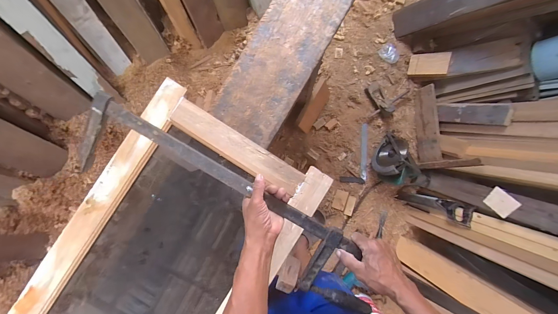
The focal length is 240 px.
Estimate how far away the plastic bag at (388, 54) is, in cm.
122.4
